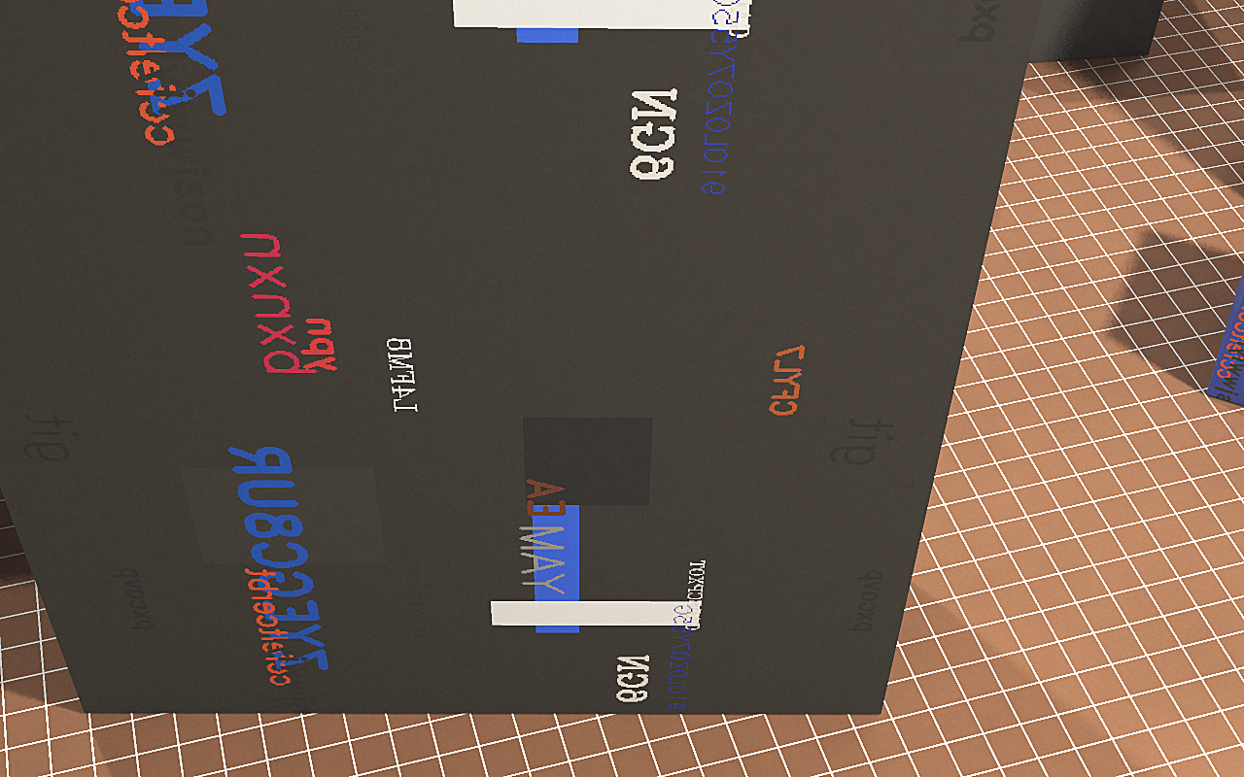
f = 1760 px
**Question:** Camera-wise, the spot at pixel 289,258 or the spot at pixel 7,620, which is closer?
**Answer:** the spot at pixel 289,258

**Question:** What is the depth value of the spot at pixel 376,536? In metres, please.
**Answer:** 0.411 meters

**Question:** Which is the more distant of the spot at pixel 1017,143 and the spot at pixel 44,556?
**Answer:** the spot at pixel 1017,143

**Question:** How far does the camera sit from the spot at pixel 361,766? In metres, please.
**Answer:** 0.455 meters

**Question:** Depth of the spot at pixel 313,679 from the viewer? In metres, please.
**Answer:** 0.453 meters

**Question:** how far is it the spot at pixel 361,766 to the spot at pixel 376,536
In metres, please.
**Answer:** 0.078 meters

